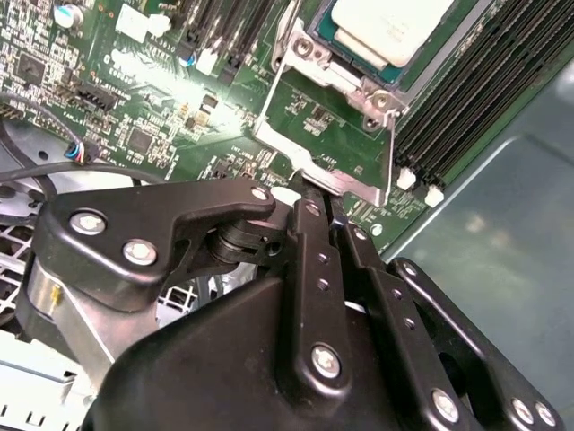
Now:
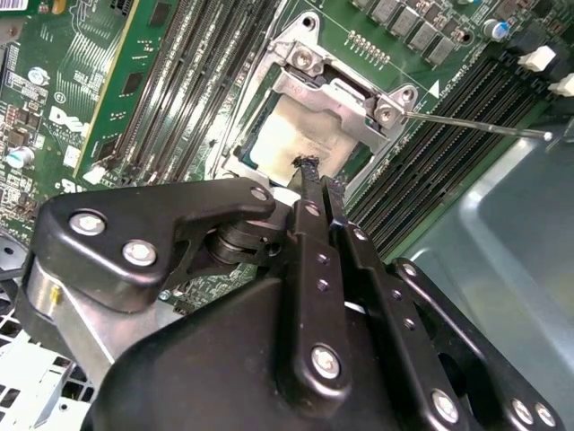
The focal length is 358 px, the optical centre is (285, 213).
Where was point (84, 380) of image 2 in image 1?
hidden
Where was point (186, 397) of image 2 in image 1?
on the gripper
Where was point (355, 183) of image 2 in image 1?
[441, 56]
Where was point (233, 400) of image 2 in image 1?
on the gripper
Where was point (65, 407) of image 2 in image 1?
hidden
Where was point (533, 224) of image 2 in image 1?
out of view
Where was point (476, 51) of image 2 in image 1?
out of view
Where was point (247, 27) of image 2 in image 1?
out of view
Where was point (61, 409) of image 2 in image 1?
hidden
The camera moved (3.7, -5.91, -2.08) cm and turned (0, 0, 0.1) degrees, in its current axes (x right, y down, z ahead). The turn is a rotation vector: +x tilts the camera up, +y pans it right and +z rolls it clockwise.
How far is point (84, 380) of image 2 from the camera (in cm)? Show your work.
Same point in image 1: hidden, so can't triangulate
Estimated depth ≈ 23.5 cm
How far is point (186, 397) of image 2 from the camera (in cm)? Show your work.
Same point in image 1: it moves with the camera, so can't triangulate
Estimated depth ≈ 5.3 cm
